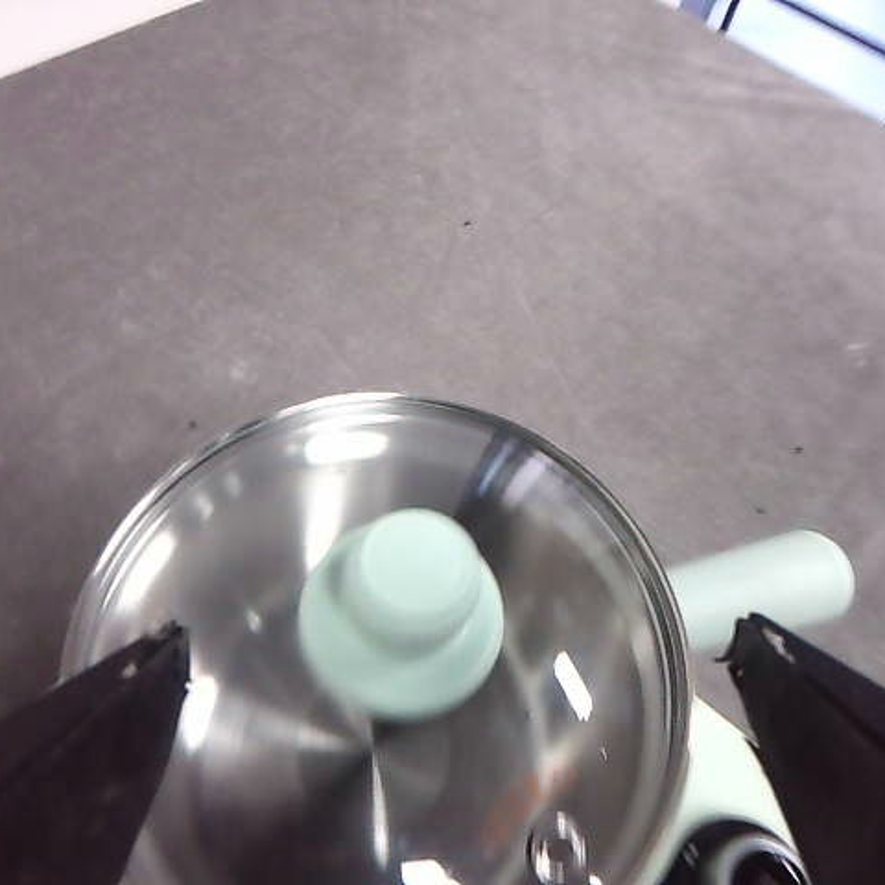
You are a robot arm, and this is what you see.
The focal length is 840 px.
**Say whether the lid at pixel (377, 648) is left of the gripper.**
Yes

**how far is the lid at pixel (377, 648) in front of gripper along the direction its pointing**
Approximately 59 millimetres

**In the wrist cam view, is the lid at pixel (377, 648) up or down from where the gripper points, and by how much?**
Down: 41 millimetres

